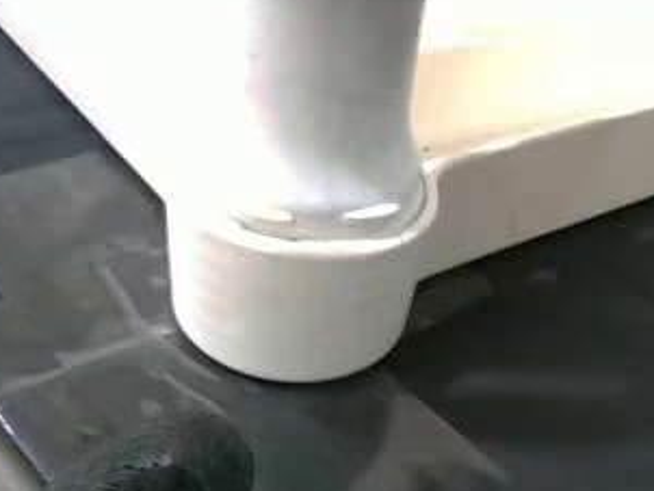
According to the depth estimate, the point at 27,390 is 186 mm from the camera.
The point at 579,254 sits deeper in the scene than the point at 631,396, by 46 mm.
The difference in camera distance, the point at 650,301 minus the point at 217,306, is 43 mm.
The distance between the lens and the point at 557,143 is 226 mm.
